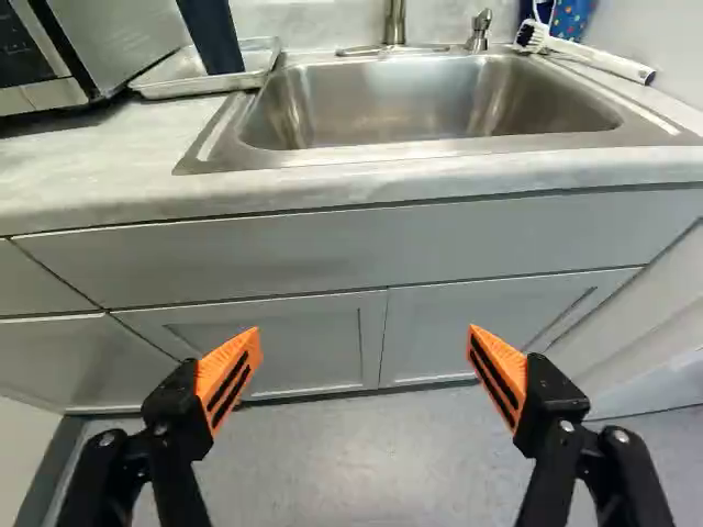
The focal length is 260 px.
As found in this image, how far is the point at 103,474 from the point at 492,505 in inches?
40.71

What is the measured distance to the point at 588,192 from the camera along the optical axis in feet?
1.050

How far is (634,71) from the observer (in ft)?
1.456

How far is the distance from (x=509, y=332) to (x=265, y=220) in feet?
2.074

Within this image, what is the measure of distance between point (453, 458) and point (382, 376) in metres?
0.355

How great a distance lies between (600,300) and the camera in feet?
1.841

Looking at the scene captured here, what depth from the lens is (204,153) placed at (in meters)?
0.319

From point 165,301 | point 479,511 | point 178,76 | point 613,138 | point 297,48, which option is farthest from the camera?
point 479,511

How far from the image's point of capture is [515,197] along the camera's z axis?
31.7 cm

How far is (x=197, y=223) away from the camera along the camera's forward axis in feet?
0.993

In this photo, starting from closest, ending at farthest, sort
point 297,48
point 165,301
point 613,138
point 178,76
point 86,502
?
point 86,502, point 613,138, point 165,301, point 178,76, point 297,48

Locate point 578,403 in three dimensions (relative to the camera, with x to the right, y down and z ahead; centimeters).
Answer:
(8.8, 5.2, 10.5)

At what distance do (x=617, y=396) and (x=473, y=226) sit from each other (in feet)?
2.308

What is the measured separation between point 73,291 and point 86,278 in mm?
52

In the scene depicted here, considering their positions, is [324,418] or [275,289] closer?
[275,289]

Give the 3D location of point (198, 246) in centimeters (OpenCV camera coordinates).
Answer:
(-20.6, -3.5, 33.0)

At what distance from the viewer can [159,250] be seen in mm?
330

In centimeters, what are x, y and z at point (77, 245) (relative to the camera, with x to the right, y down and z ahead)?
(-34.6, -3.6, 31.2)

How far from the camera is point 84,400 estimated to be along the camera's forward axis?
771 mm

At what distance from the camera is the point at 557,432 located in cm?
10.1

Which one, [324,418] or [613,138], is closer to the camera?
[613,138]

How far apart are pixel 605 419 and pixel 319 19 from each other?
4.931 feet
